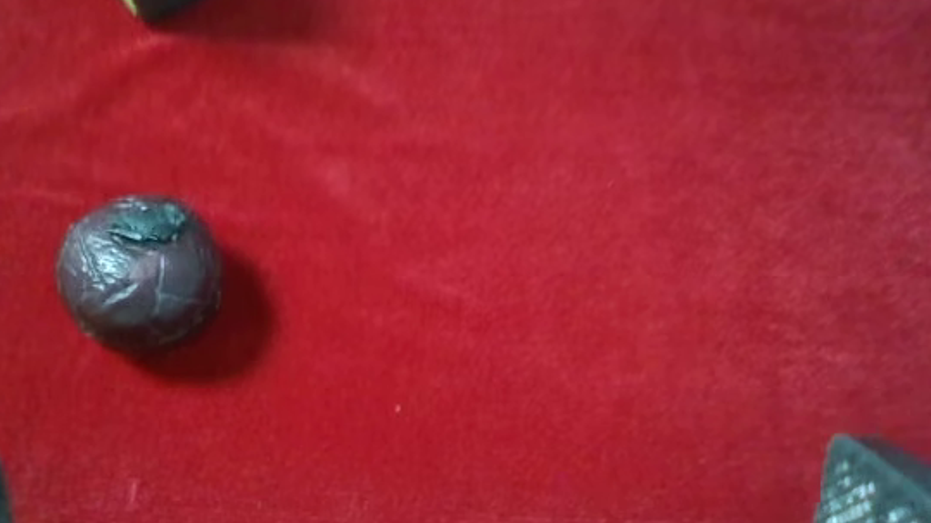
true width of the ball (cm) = 5.7
